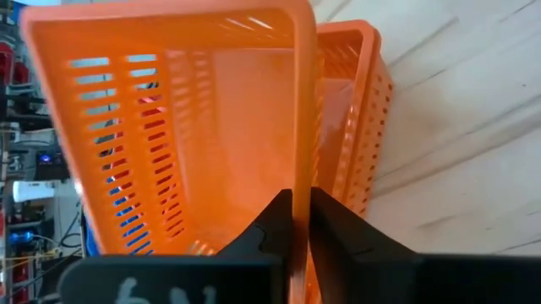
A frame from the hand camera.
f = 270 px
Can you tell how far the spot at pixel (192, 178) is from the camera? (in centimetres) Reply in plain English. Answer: The z-distance from the camera to the spot at pixel (192, 178) is 23.0 cm.
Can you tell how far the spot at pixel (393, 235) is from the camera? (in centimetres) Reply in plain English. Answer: The estimated depth of the spot at pixel (393, 235) from the camera is 22.2 cm.
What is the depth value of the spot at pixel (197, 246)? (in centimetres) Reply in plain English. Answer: The spot at pixel (197, 246) sits 23.8 cm from the camera.
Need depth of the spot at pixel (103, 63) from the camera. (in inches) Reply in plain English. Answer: In this image, the depth of the spot at pixel (103, 63) is roughly 6.3 in.
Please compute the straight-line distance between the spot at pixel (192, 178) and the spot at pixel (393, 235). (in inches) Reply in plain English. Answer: A straight line from the spot at pixel (192, 178) to the spot at pixel (393, 235) would be 6.8 in long.
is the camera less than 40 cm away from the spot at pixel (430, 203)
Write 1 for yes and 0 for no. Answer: 1
